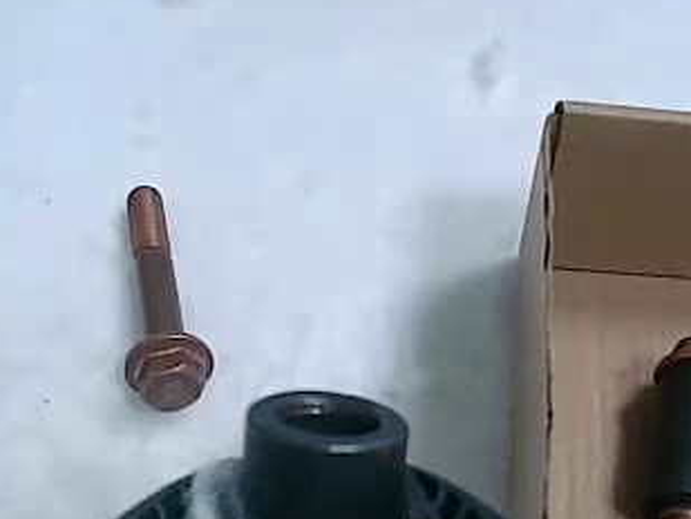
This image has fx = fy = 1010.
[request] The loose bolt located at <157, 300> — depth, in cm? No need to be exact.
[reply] about 26 cm
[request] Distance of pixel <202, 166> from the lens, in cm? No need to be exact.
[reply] about 31 cm
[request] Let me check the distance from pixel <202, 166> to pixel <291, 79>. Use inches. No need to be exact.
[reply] about 2 in
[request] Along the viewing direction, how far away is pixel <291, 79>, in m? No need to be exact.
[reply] about 0.35 m
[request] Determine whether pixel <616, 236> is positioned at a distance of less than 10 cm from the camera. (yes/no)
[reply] no
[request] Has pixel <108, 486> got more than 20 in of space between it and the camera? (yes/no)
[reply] no
